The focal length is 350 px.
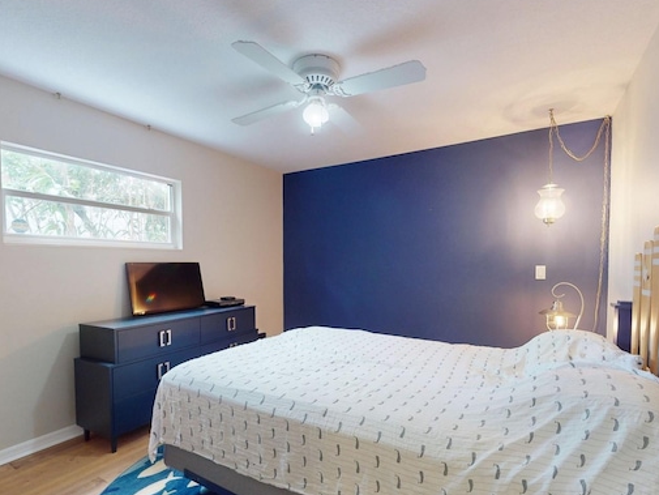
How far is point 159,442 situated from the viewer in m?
1.75

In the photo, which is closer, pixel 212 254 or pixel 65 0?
pixel 65 0

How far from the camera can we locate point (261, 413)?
4.81 ft

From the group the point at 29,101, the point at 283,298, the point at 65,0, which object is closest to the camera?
the point at 65,0

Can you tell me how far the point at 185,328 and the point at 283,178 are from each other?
2628mm

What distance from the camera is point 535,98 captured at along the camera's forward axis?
272 cm

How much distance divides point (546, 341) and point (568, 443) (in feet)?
3.08

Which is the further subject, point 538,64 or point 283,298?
point 283,298

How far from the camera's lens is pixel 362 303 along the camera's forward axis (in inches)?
164

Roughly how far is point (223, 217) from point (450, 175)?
2.47m

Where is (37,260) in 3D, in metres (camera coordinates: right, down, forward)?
(-2.05, 0.10, 2.31)

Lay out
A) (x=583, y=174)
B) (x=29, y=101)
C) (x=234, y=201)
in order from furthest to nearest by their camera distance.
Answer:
(x=234, y=201), (x=583, y=174), (x=29, y=101)

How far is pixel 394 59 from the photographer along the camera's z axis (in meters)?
2.17

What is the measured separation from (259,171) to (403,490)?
3.89 meters

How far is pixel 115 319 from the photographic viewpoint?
8.88ft

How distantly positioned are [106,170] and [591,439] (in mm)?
3427

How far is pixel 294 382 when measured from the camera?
1649mm

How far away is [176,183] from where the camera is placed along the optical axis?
11.2 feet

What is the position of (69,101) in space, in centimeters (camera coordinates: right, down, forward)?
(-194, -107, 257)

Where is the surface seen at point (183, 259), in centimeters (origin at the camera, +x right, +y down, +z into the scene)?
(-146, 13, 338)

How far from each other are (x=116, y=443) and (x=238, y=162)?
9.89 feet

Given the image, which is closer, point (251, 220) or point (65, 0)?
point (65, 0)

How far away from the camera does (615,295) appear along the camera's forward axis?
276cm
